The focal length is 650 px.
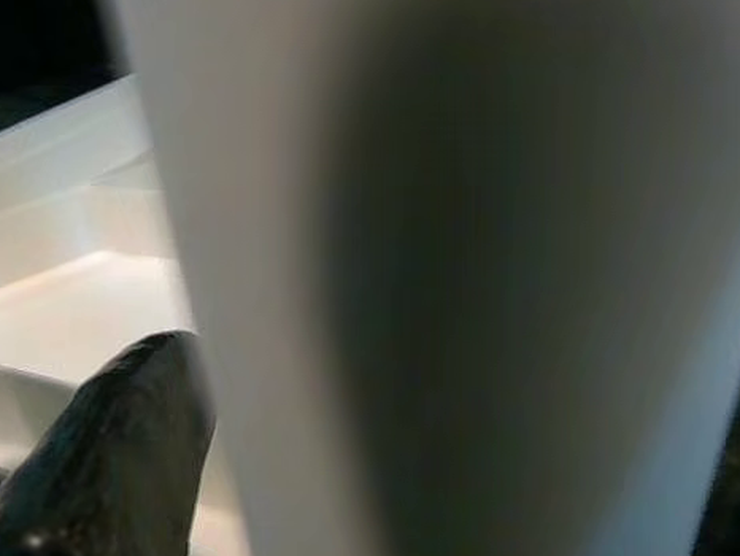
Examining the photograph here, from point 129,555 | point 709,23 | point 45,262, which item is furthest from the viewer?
point 45,262

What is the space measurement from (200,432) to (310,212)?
3.1cm

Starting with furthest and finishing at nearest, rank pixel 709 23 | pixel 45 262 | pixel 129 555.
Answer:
pixel 45 262
pixel 709 23
pixel 129 555

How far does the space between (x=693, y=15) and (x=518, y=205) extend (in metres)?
0.036

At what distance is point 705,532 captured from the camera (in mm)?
68

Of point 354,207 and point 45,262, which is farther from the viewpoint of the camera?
point 45,262

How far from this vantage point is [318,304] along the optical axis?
0.078 meters

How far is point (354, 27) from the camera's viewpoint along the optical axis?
0.215 ft

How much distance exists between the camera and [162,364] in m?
0.078

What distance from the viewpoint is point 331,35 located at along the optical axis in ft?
0.219

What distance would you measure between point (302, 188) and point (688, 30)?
0.049 metres

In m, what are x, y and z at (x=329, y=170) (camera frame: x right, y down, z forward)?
(-0.005, -0.012, 0.069)

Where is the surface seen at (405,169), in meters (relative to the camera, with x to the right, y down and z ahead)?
(0.003, -0.011, 0.067)

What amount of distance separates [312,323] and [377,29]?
3.5cm

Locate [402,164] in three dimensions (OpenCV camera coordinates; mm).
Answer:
(3, -12, 67)

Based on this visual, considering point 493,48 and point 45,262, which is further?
point 45,262

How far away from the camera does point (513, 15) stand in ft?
0.206

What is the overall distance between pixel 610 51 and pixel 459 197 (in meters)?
0.021

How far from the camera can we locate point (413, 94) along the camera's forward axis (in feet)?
0.212

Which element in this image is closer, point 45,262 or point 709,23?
point 709,23

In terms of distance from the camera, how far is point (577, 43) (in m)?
0.065

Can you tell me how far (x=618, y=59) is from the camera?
0.068 metres
